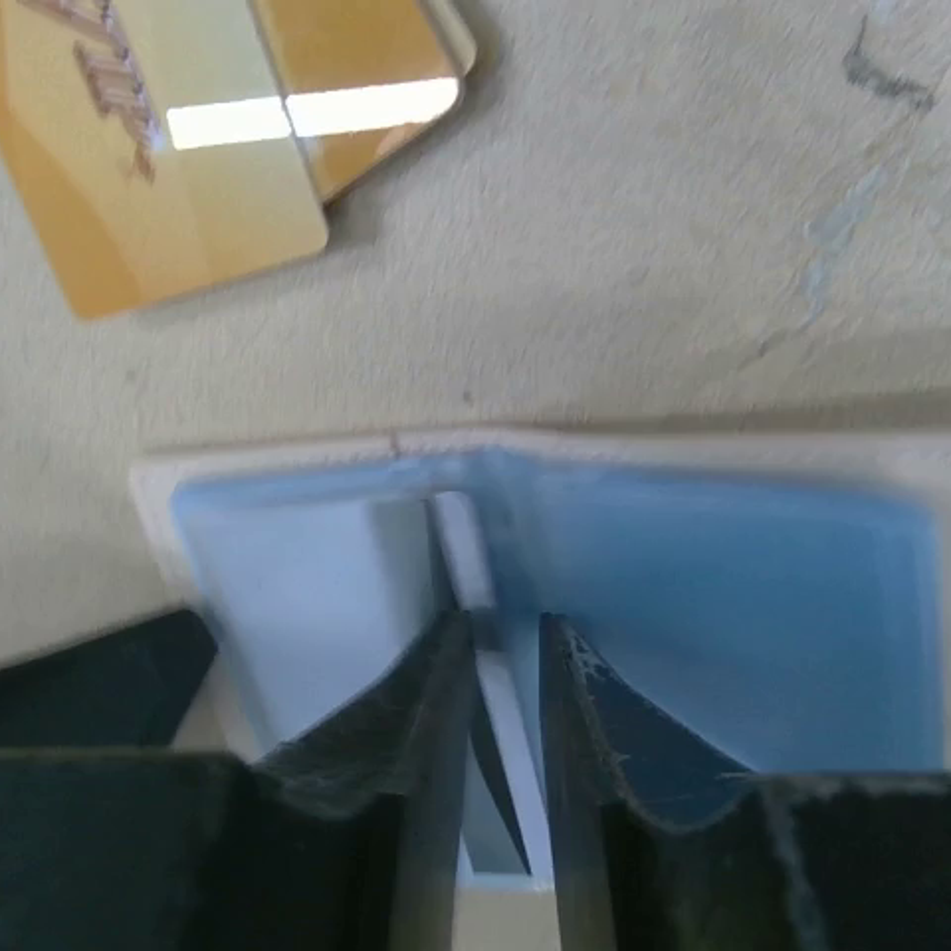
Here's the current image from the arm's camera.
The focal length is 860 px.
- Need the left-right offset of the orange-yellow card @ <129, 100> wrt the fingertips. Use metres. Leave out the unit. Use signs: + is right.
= -0.057
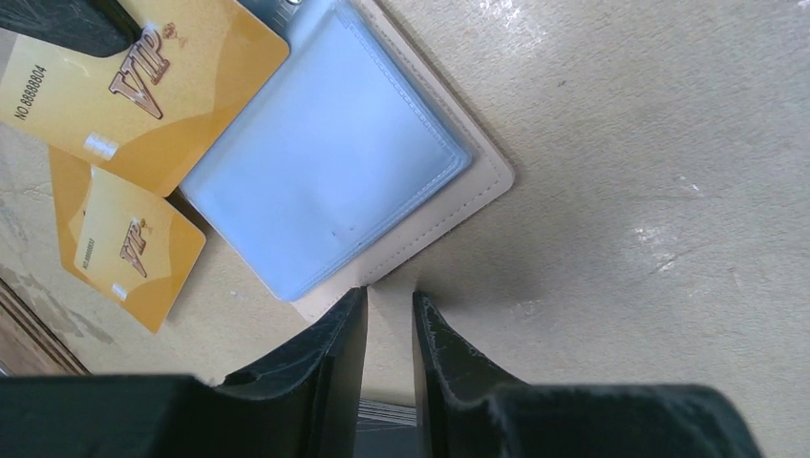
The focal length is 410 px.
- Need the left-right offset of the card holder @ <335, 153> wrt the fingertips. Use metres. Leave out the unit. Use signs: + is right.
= -0.015
